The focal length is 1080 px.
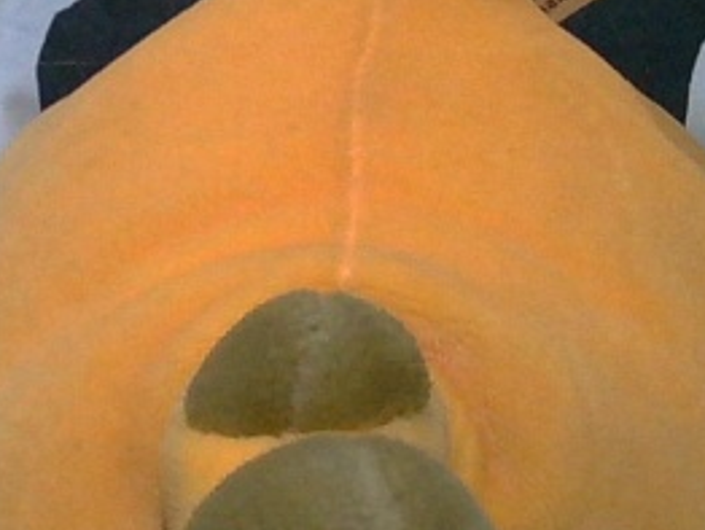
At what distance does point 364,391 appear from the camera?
74 mm

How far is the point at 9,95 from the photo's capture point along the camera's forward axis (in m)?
0.23

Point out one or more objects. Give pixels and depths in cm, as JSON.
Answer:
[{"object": "toy", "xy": [364, 184], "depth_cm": 12.9}]

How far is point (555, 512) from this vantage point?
0.11 m

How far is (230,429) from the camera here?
0.244ft

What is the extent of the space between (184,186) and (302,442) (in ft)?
0.22

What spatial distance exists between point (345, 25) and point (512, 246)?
41 millimetres

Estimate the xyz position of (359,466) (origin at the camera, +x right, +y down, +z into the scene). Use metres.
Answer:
(0.000, 0.012, 0.066)

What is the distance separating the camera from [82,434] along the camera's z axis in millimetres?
108

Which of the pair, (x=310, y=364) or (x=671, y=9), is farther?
(x=671, y=9)

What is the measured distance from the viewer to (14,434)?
11.4 cm

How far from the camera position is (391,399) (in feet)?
0.24

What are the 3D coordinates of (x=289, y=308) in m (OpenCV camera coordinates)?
(-0.005, 0.003, 0.076)

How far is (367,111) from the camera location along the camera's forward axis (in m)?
0.14

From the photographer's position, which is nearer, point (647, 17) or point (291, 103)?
point (291, 103)

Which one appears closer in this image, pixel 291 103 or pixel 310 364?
pixel 310 364

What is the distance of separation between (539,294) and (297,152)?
0.03m
